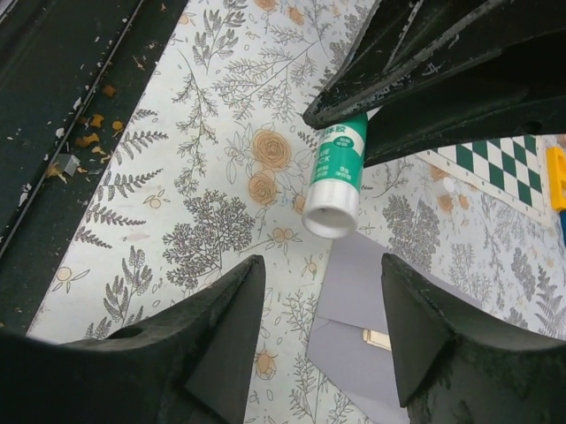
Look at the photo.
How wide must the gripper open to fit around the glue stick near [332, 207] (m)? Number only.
0.017
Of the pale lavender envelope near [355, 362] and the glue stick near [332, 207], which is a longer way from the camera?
pale lavender envelope
